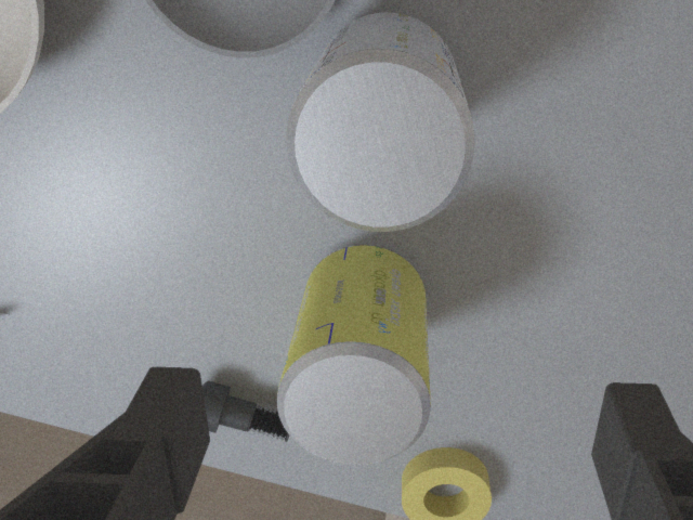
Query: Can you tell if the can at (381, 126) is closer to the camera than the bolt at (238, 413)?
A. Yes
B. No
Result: A
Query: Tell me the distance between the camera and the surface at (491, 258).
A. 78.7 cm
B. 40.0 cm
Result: B
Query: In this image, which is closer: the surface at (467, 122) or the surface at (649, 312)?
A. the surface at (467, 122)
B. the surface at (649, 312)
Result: A
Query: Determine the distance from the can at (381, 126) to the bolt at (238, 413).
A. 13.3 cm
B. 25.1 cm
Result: B
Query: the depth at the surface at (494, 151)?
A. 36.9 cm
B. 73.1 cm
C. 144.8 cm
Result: A
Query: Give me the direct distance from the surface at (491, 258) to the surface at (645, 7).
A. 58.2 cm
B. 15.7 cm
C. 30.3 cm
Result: B
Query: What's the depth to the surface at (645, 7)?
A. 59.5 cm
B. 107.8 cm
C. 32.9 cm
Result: C
